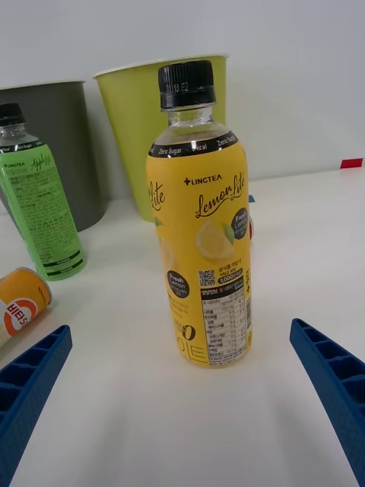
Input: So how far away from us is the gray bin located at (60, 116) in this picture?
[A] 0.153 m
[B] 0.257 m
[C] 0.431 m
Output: [C] 0.431 m
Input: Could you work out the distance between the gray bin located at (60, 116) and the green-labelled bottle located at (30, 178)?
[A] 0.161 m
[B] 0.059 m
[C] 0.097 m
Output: [A] 0.161 m
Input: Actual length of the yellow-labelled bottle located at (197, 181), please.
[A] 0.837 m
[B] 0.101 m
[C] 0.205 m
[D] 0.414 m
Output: [C] 0.205 m
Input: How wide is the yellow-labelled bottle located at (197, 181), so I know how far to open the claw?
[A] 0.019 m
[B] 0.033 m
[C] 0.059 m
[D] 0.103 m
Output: [C] 0.059 m
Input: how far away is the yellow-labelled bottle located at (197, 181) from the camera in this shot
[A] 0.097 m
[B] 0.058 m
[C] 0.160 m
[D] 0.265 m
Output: [C] 0.160 m
